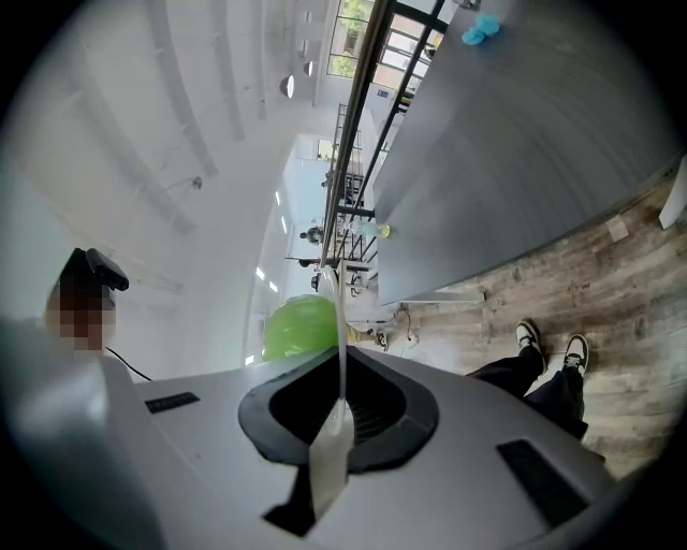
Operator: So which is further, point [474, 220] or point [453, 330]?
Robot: Point [453, 330].
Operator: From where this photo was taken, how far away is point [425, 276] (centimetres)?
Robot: 46.0 centimeters.
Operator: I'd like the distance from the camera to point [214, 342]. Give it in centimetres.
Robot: 210.0 centimeters.
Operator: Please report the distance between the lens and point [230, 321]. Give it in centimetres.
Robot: 232.7 centimeters.
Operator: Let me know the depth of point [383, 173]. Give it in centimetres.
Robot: 84.9 centimeters.
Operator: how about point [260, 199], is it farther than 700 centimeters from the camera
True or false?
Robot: False.
